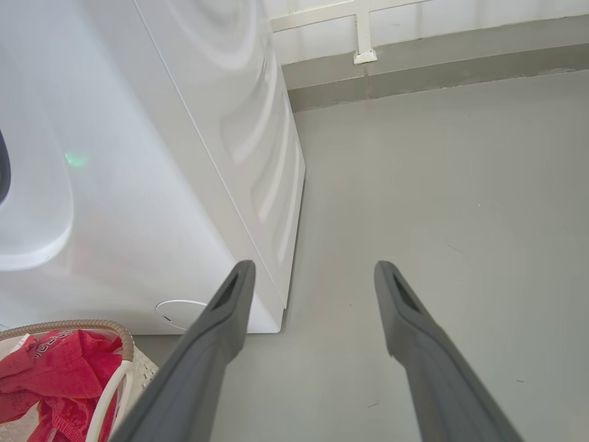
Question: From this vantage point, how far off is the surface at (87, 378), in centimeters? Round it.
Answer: 34 centimeters.

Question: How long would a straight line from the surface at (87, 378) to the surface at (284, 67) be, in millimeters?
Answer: 1061 millimeters.

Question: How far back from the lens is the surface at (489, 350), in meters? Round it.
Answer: 0.36 meters.

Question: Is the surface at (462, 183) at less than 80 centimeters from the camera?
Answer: Yep.

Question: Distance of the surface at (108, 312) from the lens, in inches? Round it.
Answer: 16 inches.

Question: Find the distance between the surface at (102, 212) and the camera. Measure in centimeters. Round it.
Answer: 27 centimeters.

